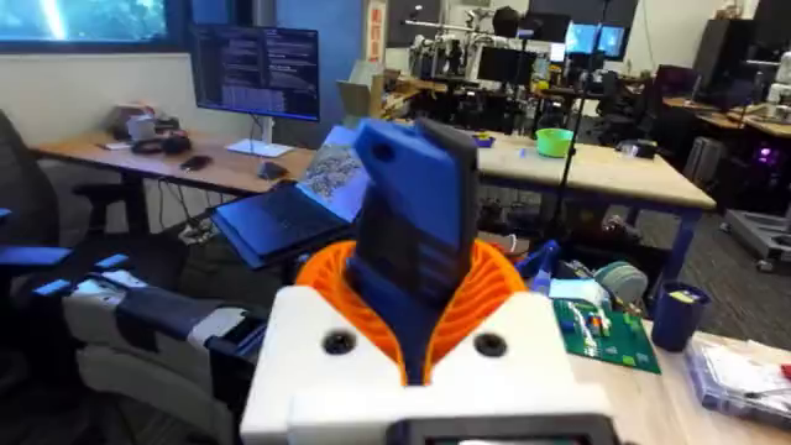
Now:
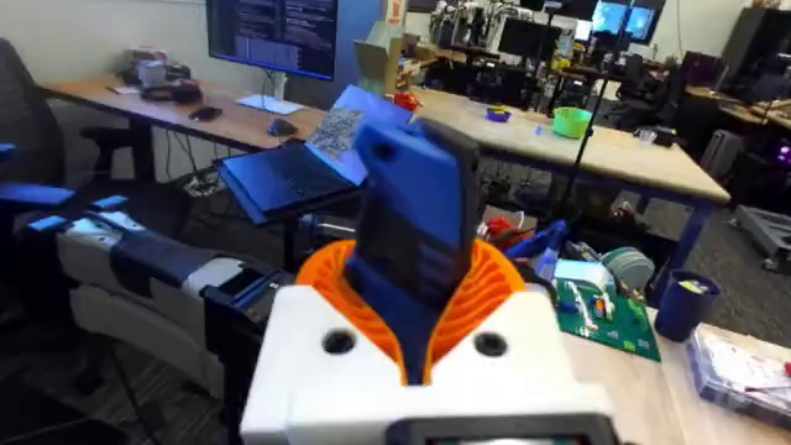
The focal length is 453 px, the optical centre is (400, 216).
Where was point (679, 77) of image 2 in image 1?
[654, 89]
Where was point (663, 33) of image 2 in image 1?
[634, 49]
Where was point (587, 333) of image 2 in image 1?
[586, 351]
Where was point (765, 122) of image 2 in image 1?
[742, 127]
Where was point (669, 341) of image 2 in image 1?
[667, 353]
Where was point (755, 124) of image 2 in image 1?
[733, 129]
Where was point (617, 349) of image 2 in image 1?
[617, 364]
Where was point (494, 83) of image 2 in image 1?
[476, 110]
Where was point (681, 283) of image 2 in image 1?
[671, 294]
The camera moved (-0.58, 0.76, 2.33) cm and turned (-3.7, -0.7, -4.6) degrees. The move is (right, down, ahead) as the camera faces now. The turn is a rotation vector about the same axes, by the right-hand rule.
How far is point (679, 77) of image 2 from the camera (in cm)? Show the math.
Same point in image 1: (654, 89)
Lens distortion: small
Corrected for the turn = (654, 89) rotated by (3.7, 0.7, 4.6) degrees = (677, 78)
Parallax in x = 677 - 679 = -2 px, too small to triangulate
Depth ≈ 516.0 cm
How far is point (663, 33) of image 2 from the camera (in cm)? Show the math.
Same point in image 1: (634, 49)
Lens distortion: small
Corrected for the turn = (634, 49) rotated by (3.7, 0.7, 4.6) degrees = (661, 34)
Parallax in x = 661 - 663 = -2 px, too small to triangulate
Depth ≈ 565.5 cm
